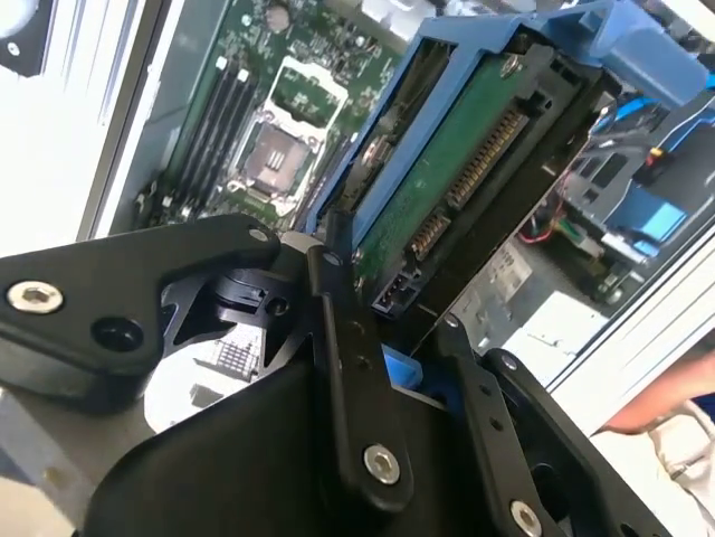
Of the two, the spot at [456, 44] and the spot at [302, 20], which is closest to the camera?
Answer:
the spot at [456, 44]
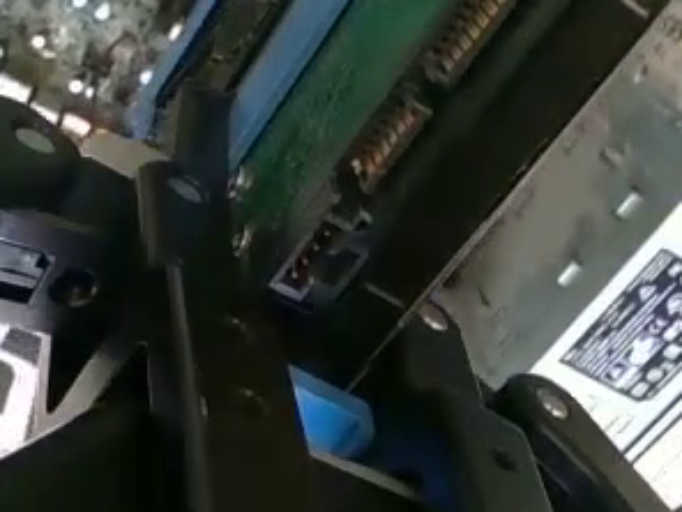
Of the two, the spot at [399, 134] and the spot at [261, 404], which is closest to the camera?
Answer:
the spot at [261, 404]
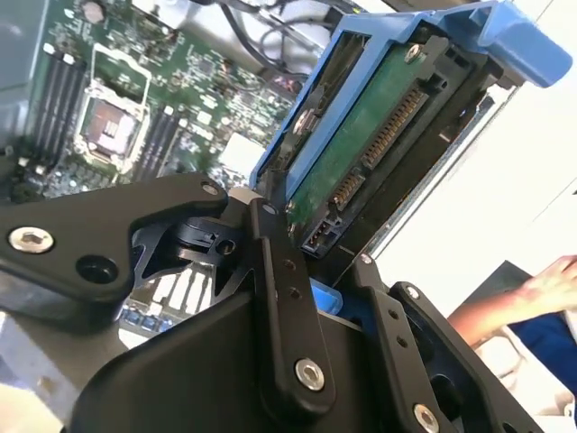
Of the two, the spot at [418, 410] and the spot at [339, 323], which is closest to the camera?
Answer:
the spot at [418, 410]
